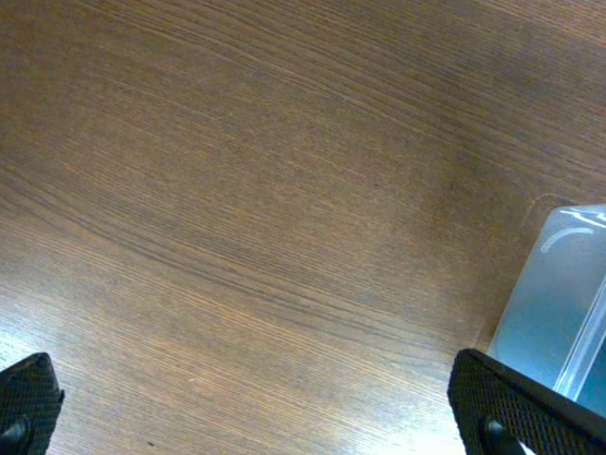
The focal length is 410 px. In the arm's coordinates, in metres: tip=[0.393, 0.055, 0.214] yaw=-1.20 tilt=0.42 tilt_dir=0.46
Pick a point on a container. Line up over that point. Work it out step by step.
Container: at (578, 333)
Where the gripper would land: (267, 260)
Gap right in the image ~ 0.163 m
Gap up in the image ~ -0.024 m
Image right, in the arm's axes = (cos(yaw), sin(yaw)) = (cos(-1.20), sin(-1.20)) = (0.362, -0.932)
Image up, in the arm's axes = (-sin(yaw), cos(yaw)) = (0.932, 0.362)
Move = gap right * image right + gap up * image up = 0.163 * (0.362, -0.932) + (-0.024) * (0.932, 0.362) = (0.037, -0.161) m
Target = tip + move = (0.393, 0.055) + (0.037, -0.161) = (0.430, -0.106) m
Distance to move = sqrt(0.037**2 + (-0.161)**2) = 0.165 m
Already lined up (within 0.02 m)? 0.165 >= 0.02, so no
